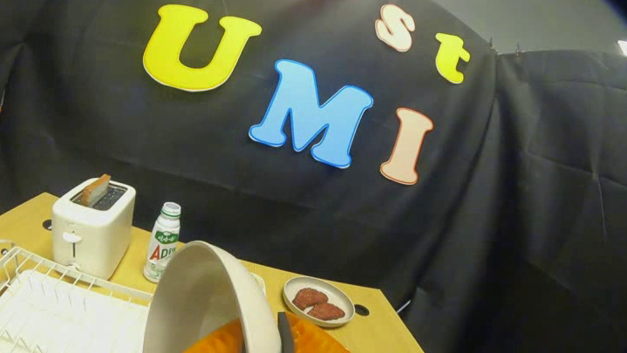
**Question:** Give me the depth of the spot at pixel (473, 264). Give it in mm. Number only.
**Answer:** 874

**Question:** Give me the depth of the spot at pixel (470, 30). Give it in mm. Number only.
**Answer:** 997

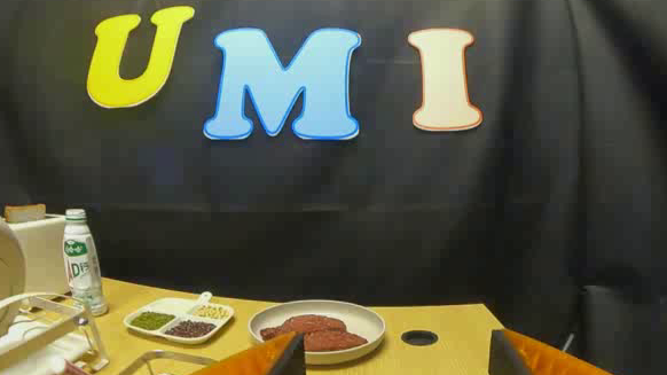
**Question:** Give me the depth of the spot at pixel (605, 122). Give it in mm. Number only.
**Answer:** 626

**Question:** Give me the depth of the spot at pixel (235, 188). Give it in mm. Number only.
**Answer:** 645

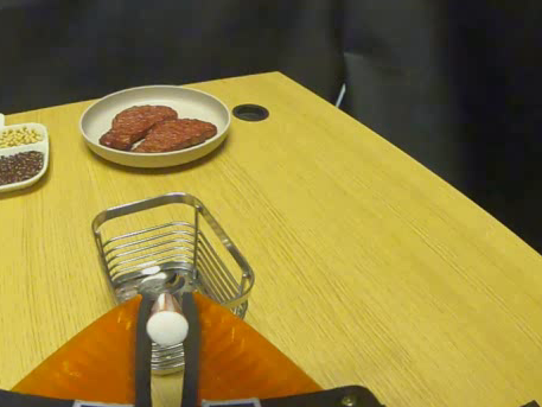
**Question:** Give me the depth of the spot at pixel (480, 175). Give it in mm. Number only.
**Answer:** 759

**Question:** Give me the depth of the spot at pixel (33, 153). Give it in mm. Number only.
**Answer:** 379

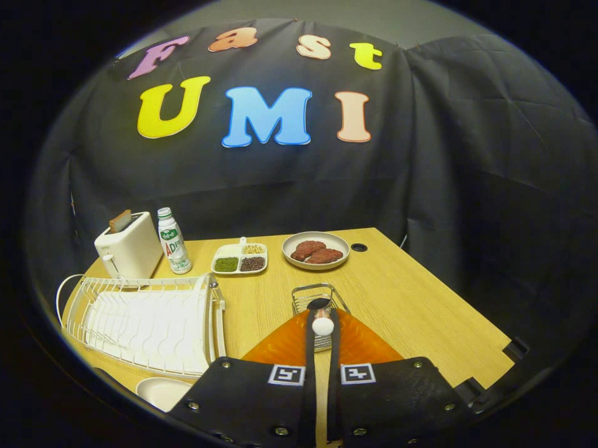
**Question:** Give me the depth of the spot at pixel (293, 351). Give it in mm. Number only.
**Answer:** 83

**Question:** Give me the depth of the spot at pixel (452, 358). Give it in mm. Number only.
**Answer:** 172

